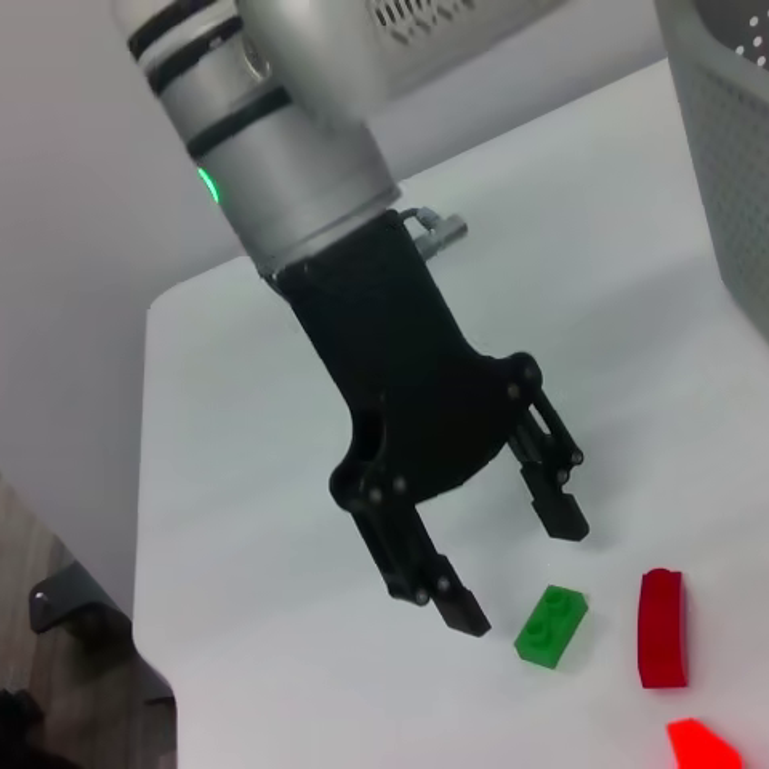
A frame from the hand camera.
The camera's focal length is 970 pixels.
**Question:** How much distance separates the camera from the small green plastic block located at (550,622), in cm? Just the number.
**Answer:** 38.1

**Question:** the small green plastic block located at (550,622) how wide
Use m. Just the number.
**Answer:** 0.018

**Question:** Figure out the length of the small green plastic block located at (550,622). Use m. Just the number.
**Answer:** 0.034

